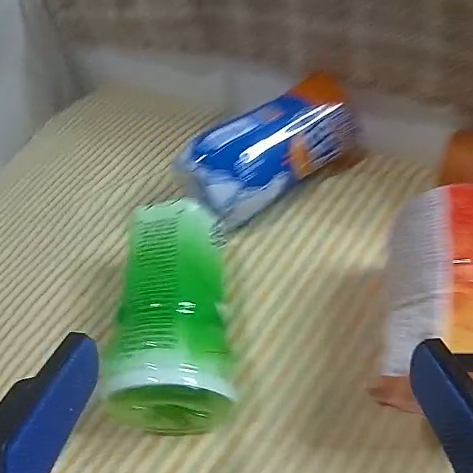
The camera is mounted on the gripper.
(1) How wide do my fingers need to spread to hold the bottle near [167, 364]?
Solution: That'd be about 5.4 centimeters.
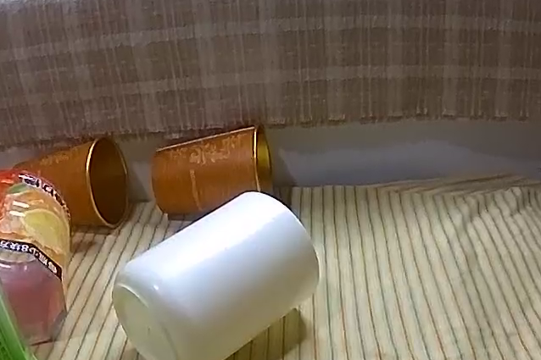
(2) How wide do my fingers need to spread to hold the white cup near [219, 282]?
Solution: That'd be about 6.8 centimeters.
